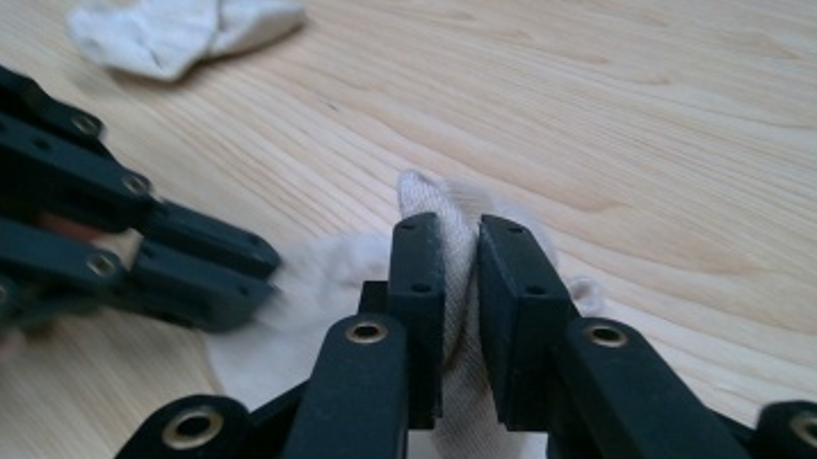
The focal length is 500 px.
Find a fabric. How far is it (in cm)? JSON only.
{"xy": [190, 23], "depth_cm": 26.6}
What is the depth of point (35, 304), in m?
0.11
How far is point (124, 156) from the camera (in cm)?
21.7
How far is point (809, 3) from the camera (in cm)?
29.6
